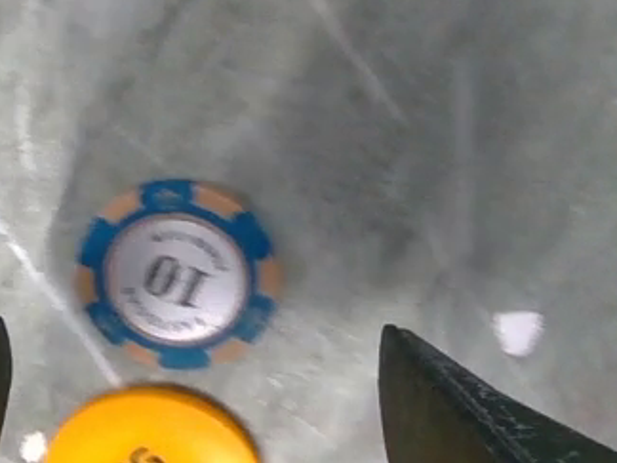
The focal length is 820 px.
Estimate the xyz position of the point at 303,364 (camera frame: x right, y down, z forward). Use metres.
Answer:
(-0.001, 0.028, 0.171)

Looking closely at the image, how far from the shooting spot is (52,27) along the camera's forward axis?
0.477ft

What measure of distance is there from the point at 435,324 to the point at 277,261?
34mm

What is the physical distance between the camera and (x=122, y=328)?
16.7cm

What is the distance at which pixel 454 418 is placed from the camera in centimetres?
10.3

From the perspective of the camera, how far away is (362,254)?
16.2 cm

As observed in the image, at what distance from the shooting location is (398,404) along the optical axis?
0.136 m

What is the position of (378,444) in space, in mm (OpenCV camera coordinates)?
(14, 46, 178)

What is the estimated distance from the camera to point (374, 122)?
0.503 ft

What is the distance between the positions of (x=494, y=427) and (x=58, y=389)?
0.348 feet

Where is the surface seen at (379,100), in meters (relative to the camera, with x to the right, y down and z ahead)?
(0.013, -0.024, 0.152)

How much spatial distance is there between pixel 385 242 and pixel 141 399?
0.197ft

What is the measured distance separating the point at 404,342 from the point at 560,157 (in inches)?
1.95

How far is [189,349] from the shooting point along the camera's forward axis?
0.168m

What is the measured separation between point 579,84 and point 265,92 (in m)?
0.056

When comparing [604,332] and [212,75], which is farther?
[604,332]

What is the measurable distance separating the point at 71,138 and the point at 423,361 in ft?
0.255

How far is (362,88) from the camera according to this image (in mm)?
151

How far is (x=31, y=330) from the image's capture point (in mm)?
167
